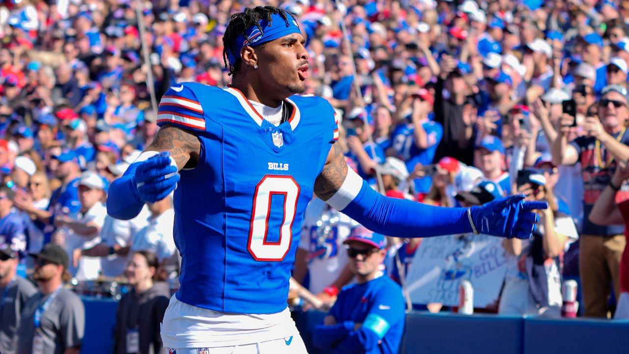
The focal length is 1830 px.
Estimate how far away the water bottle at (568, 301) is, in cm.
1013.3
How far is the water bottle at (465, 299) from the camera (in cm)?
1117.2
